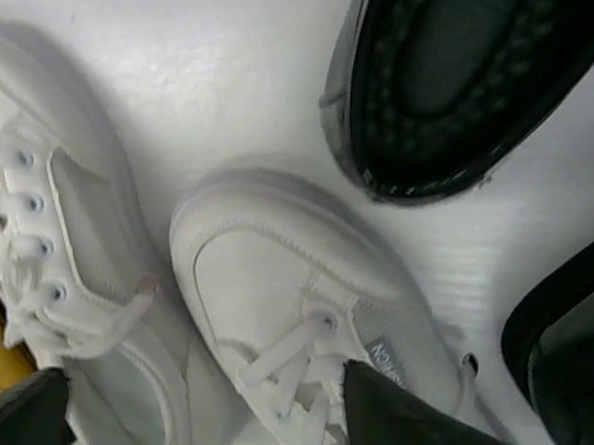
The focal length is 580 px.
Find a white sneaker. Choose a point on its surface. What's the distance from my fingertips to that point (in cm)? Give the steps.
Where the fingertips would meet: pixel (204, 374), depth: about 14.9 cm
White sneaker: pixel (295, 295), depth: about 23.9 cm
Forward = object depth - fingertip depth = 23.9 - 14.9 = 9.0 cm
Right of the fingertips: about 3.4 cm
Down from the fingertips: about -2.1 cm
Total distance = sqrt(forward^2 + right^2 + down^2) = sqrt(9.0^2 + 3.4^2 + (-2.1)^2) = 9.8 cm
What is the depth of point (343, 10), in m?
0.243
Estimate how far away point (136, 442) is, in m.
0.280
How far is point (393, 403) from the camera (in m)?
0.111
